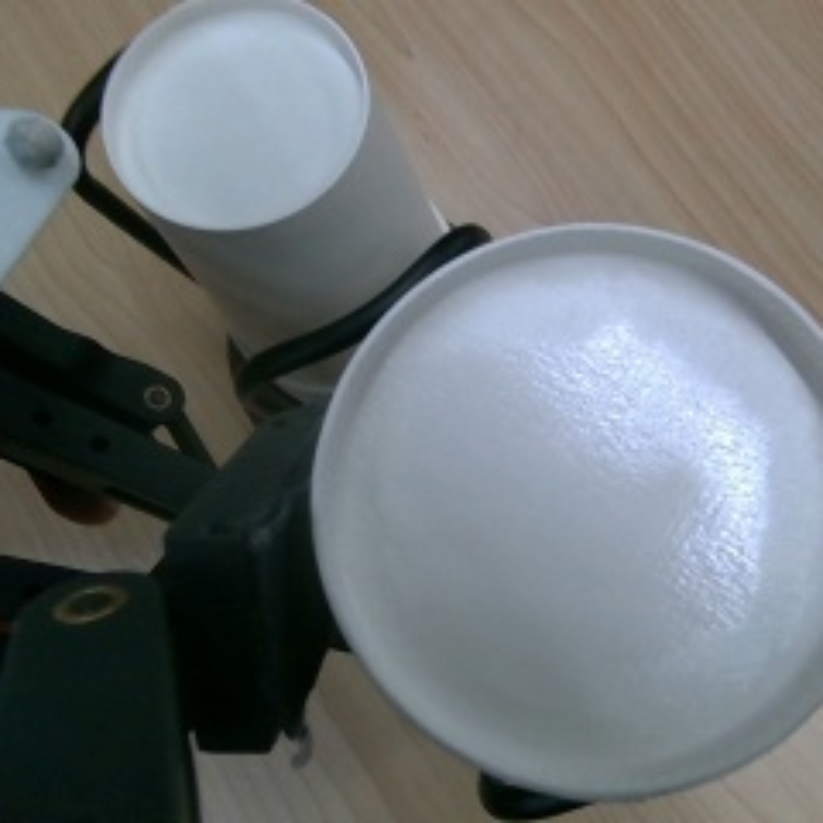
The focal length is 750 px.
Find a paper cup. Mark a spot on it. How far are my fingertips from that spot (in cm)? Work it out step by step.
Where the fingertips would meet: pixel (571, 454), depth ≈ 11.2 cm
Paper cup: pixel (255, 149), depth ≈ 14.9 cm
Forward = object depth - fingertip depth = 14.9 - 11.2 = 3.7 cm
Right of the fingertips ≈ -6.1 cm
Down from the fingertips ≈ -5.9 cm
Straight-line distance = √(forward² + right² + down²) = √(3.7² + (-6.1)² + (-5.9)²) = 9.3 cm
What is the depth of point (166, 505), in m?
0.140
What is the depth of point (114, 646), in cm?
6.0
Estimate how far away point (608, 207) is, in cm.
30.6
